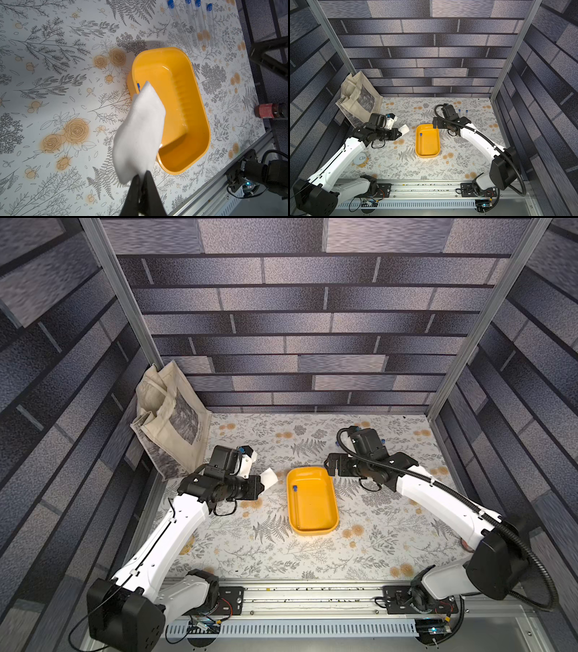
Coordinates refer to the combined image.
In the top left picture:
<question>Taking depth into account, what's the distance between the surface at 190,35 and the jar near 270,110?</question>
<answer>I'd say 17.3 in.</answer>
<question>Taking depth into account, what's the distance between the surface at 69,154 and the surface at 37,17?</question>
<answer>I'd say 9.5 in.</answer>
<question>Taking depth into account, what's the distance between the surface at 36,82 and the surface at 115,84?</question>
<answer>I'd say 5.5 in.</answer>
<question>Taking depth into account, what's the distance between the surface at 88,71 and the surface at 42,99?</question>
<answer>I'd say 3.7 in.</answer>
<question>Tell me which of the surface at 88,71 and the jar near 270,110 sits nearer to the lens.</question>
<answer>The surface at 88,71 is the nearer one.</answer>
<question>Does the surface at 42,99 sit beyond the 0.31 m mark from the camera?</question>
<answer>no</answer>
